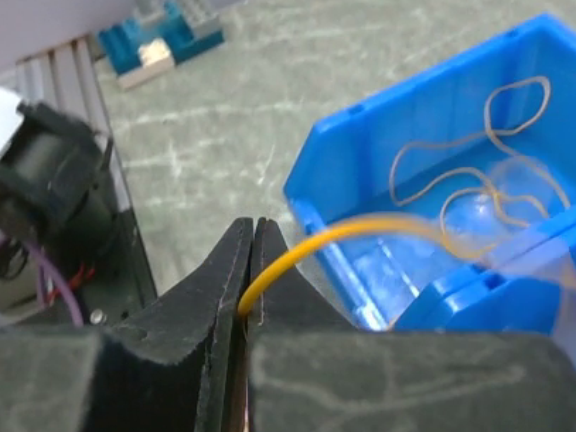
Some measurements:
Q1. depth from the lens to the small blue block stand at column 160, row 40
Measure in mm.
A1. 605 mm.

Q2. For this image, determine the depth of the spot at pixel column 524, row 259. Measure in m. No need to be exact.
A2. 0.32 m.

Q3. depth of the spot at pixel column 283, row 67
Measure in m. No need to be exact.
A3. 0.59 m.

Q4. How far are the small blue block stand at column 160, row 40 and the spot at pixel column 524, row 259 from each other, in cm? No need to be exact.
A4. 46 cm.

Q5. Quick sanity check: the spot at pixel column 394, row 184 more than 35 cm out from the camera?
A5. Yes.

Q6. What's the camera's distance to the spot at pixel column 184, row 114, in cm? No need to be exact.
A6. 57 cm.

